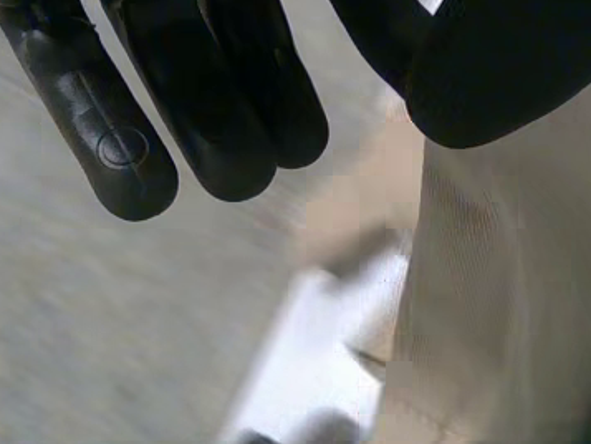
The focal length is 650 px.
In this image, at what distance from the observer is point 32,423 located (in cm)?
55.6

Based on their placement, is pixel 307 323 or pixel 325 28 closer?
pixel 307 323

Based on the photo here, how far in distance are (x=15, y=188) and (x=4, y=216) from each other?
26mm

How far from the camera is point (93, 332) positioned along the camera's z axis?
0.57 m

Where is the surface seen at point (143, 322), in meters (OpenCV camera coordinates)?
(-0.137, 0.090, 0.588)

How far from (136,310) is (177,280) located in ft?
0.15

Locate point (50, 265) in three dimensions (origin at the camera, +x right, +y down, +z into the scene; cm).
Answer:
(-21.3, 3.8, 56.9)

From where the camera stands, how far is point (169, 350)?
59.4cm

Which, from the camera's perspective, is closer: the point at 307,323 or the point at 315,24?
the point at 307,323

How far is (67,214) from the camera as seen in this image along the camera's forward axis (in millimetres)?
576

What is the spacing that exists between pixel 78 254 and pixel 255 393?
0.20 m

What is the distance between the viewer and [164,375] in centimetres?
59.1

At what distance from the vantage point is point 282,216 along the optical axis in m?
0.64

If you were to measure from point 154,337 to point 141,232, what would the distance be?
95 millimetres

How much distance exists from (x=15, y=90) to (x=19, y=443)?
11.90 inches

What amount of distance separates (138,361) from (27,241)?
14.3cm

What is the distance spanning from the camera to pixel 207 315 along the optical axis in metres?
0.61

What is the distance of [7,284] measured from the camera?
1.828 ft

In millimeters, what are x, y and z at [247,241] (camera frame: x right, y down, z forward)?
(-46, 18, 623)

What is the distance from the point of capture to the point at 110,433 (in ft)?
1.88
